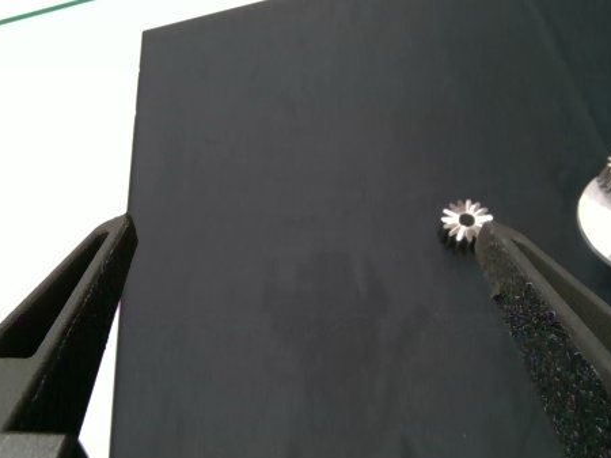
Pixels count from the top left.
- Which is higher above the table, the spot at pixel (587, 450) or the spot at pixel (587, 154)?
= spot at pixel (587, 450)
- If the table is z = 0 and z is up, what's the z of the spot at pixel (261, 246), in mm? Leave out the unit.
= 0
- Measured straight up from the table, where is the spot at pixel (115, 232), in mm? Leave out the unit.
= 379
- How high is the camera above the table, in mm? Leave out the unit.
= 465
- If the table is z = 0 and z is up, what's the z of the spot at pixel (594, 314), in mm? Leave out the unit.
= 368
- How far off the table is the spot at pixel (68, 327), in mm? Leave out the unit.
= 394
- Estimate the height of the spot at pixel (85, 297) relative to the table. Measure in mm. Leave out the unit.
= 390
